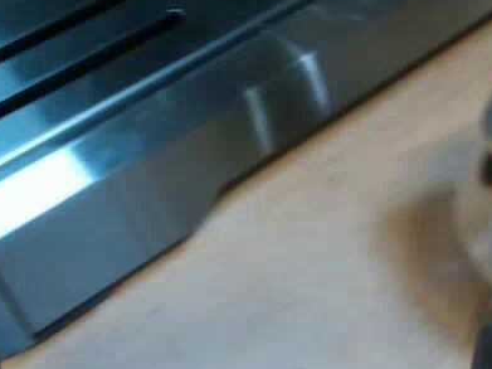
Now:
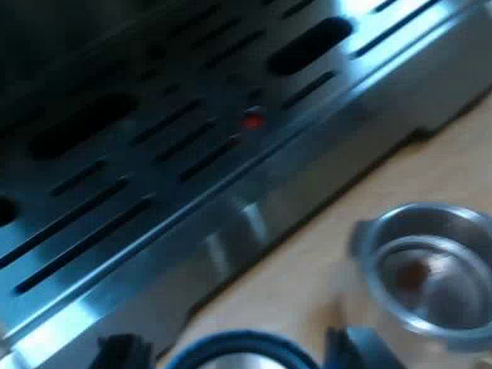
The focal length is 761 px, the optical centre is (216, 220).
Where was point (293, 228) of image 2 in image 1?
[362, 92]
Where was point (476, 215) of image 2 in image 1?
out of view
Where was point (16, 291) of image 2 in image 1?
out of view
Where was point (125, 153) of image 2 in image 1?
out of view
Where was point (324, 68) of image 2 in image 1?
out of view
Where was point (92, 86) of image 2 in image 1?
out of view
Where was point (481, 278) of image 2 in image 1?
out of view
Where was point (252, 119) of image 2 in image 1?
out of view
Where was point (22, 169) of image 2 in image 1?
out of view
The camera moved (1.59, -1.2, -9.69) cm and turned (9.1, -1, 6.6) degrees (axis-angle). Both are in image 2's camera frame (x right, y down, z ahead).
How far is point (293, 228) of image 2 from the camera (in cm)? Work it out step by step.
Match in image 1: (362, 92)
Lens distortion: small
With the camera's turn undone = (362, 92) rotated by (-9.1, 1, -6.6) degrees = (365, 197)
Shift in x = 365 - 293 = 72 px
Pixels from centre = 365 - 216 = 149 px
Depth = (focal length * move right - pixels from centre * move ahead) / shift = (761 * 1.59 - 149 * (-9.69)) / 72 = (1209.99 - (-1443.81)) / 72 = 2653.8 / 72 = 36.9 cm
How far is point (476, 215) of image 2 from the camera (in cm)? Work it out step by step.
Match in image 1: out of view, so can't triangulate
Estimated depth: about 28.8 cm
